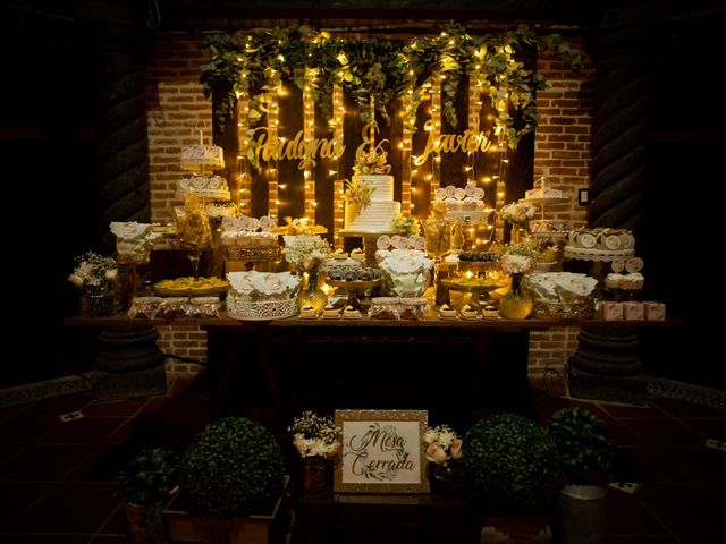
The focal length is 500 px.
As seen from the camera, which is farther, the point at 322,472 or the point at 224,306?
the point at 224,306

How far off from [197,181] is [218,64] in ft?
5.11

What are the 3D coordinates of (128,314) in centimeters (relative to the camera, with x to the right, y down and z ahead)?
(-162, 29, 350)

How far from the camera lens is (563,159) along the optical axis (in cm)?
580

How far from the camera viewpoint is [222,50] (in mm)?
5168

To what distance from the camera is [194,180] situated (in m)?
4.59

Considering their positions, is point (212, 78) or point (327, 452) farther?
point (212, 78)

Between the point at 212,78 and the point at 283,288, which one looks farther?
the point at 212,78

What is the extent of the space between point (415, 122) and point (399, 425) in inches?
157

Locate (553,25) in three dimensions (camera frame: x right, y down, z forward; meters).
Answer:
(2.06, -2.67, 5.46)

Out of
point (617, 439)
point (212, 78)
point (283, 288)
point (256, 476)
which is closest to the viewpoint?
point (256, 476)

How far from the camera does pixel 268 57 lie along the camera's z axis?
17.2 feet

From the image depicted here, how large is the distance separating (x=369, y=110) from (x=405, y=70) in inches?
23.1

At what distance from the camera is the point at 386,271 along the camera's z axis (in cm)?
356

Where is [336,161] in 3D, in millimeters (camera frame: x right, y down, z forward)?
(-314, -1302, 5945)

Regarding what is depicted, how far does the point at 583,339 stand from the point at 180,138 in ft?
16.4

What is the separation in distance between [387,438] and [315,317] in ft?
3.10

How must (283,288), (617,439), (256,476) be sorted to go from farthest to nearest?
(617,439), (283,288), (256,476)

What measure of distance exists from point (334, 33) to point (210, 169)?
207 cm

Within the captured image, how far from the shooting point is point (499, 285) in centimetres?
380

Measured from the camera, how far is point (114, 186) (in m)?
5.05

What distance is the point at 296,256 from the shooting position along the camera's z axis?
3.76 m

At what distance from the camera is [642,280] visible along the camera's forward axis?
3.55 m
